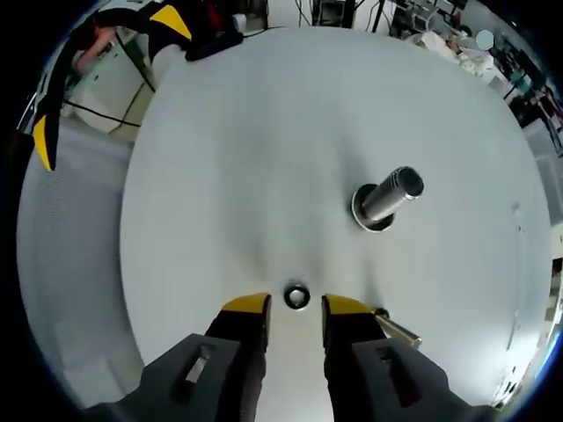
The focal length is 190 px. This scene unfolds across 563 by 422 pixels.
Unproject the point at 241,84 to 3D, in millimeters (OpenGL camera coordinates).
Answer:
(-57, 160, -184)

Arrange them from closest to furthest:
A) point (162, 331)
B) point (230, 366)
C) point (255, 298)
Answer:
point (230, 366), point (255, 298), point (162, 331)

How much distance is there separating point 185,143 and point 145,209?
80 millimetres

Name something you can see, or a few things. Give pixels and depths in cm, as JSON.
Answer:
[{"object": "small washer", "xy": [297, 296], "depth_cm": 12.8}]

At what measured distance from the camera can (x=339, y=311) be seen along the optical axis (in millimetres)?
82

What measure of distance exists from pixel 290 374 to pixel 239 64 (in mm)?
365

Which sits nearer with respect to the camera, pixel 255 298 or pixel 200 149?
pixel 255 298

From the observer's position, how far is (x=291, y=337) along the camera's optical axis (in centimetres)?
12.1

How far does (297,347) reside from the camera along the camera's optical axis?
11.8 centimetres

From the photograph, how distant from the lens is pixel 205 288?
0.132 m

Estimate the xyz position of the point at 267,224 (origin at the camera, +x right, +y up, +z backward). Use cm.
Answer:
(-1.5, -0.7, -14.2)

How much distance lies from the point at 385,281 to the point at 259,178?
0.437 feet

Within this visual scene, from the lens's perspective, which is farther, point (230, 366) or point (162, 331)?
point (162, 331)

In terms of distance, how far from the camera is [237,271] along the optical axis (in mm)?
135

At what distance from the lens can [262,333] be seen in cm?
7.0

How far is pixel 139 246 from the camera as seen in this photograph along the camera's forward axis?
0.142 m

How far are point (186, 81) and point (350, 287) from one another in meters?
0.333

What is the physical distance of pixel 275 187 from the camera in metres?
0.149
